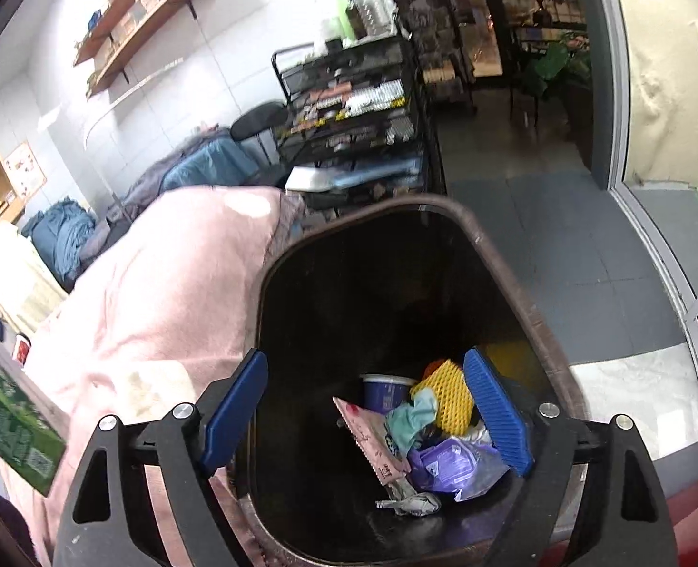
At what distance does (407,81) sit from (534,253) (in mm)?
794

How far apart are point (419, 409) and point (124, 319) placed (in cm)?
34.8

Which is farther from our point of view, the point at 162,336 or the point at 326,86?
the point at 326,86

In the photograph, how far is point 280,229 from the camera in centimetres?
39.2

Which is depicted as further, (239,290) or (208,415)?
(239,290)

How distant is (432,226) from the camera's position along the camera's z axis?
0.28 m

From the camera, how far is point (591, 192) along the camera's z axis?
1.04m

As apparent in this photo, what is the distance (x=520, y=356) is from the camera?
0.553 ft

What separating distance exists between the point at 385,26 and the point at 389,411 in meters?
0.81

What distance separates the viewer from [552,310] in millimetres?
774

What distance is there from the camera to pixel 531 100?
2121 mm

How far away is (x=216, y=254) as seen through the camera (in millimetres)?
276

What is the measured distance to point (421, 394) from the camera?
357 mm

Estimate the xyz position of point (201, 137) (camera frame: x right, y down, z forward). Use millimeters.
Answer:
(-671, -645, 1079)

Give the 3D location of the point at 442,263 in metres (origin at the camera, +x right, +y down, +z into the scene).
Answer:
(0.098, -0.021, 0.296)

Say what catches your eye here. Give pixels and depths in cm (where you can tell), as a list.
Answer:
- pink wrapper (374, 438): 26.6 cm
- pink blanket (169, 310): 20.8 cm
- blue cup (382, 390): 39.9 cm
- green carton (13, 429)
- dark brown trash bin (536, 322): 15.1 cm
- purple bag (450, 463): 26.3 cm

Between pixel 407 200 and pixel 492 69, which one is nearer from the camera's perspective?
pixel 407 200

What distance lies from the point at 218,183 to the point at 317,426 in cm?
110.1
